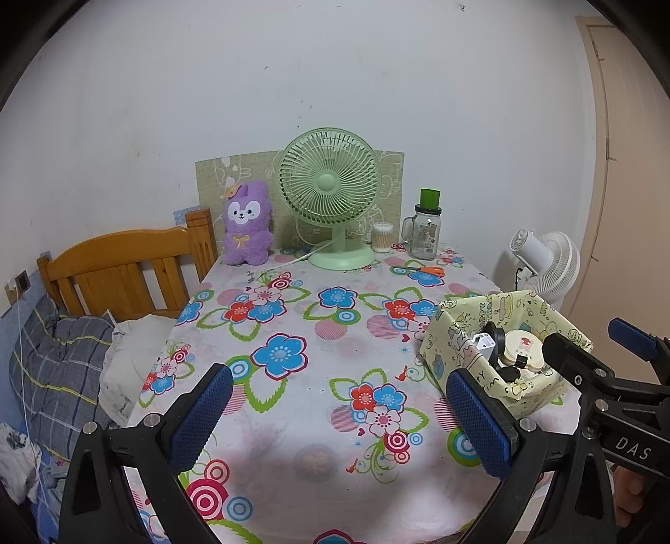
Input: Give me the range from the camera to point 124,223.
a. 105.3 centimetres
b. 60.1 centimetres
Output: b.
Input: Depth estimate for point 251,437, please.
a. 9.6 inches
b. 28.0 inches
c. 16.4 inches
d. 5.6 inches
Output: a.
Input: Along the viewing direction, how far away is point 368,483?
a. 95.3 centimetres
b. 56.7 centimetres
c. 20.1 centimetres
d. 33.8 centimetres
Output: c.
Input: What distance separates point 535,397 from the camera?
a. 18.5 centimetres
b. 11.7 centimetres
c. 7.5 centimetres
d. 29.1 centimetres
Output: a.
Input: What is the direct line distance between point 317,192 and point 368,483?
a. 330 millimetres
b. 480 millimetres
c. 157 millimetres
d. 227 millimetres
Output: b.
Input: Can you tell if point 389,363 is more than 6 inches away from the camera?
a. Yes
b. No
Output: a.
